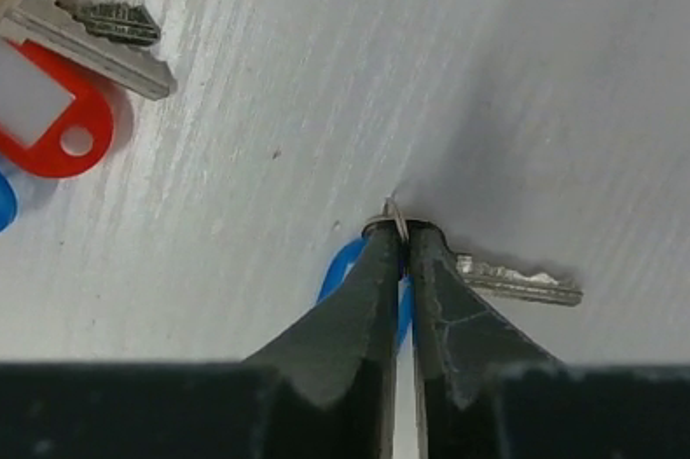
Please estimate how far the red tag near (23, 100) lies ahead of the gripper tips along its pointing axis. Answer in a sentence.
Depth-wise, along the approach, the red tag near (23, 100) lies in front of the fingers by 1.4 cm.
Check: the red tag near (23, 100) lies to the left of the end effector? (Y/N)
Y.
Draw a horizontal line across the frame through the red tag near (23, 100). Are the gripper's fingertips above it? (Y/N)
N.
